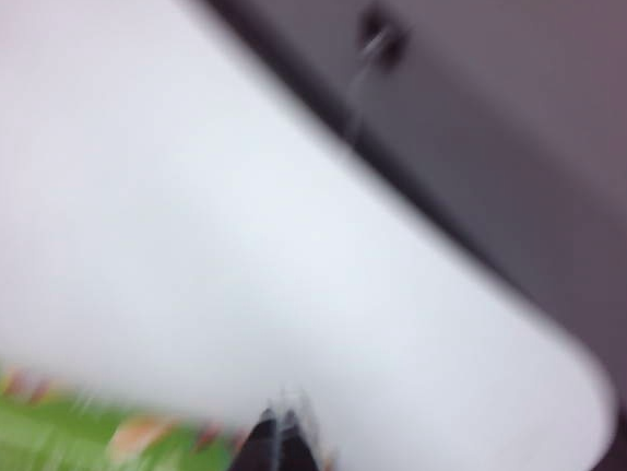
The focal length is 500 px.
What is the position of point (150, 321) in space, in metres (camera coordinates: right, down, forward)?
(-0.111, 0.059, 0.341)

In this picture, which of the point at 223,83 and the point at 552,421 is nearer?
the point at 552,421

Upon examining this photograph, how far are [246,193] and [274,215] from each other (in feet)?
0.095

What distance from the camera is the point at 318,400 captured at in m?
0.324

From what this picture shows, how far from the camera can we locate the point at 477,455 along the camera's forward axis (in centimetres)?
31.5

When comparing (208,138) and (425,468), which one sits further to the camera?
(208,138)

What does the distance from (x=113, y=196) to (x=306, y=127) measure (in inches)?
6.29

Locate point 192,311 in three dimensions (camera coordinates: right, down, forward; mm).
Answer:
(-83, 53, 344)

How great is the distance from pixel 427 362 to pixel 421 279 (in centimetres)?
5.8

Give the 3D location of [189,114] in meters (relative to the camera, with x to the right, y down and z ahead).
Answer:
(-0.103, -0.100, 0.412)

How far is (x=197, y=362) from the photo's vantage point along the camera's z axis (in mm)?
331

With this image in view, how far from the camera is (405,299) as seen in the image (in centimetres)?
35.0

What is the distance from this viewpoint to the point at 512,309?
0.348 m

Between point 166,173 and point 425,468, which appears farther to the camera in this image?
point 166,173

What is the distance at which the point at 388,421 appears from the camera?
0.321 m

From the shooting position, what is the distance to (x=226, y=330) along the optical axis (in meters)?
0.340

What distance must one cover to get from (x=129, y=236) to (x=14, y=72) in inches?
7.61

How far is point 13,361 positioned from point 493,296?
32.6 centimetres

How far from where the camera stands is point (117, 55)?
437 millimetres

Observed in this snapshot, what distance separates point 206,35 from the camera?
448 millimetres

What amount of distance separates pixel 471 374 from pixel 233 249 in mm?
186
